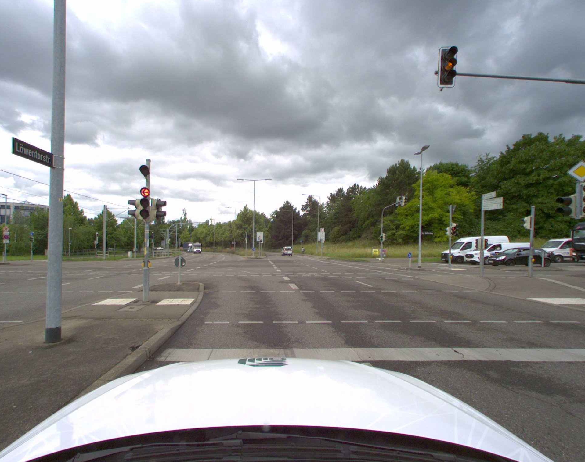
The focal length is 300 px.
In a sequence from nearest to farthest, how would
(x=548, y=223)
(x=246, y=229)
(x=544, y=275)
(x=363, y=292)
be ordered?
(x=363, y=292)
(x=544, y=275)
(x=548, y=223)
(x=246, y=229)

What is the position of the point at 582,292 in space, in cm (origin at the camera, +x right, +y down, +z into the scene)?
(889, 193, 1026)

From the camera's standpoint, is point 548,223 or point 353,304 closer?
point 353,304

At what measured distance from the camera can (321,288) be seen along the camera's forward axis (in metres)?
10.7

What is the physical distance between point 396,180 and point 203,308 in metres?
52.5

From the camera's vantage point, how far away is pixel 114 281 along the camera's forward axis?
12819 millimetres

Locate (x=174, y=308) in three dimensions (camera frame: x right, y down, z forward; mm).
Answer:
(-2903, 1869, 6828)

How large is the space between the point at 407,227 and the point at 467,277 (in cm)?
3680

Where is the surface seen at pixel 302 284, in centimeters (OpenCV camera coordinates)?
(32, 215, 1209)

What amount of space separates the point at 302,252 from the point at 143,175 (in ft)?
207

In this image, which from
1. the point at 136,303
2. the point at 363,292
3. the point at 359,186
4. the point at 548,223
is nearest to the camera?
the point at 136,303

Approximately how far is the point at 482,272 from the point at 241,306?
1659 cm

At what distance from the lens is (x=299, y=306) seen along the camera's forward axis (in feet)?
25.0

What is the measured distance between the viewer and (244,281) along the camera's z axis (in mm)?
12751

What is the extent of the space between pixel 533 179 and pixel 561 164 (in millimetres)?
3563

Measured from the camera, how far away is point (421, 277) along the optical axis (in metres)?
14.8

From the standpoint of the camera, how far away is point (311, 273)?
17.6 metres

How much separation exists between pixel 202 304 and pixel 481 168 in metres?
62.2

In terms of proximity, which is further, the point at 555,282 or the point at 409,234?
the point at 409,234

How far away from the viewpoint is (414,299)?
877 cm

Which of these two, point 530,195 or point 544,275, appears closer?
point 544,275

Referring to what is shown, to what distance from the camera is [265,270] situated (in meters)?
19.6

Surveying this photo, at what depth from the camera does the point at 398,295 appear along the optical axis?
368 inches
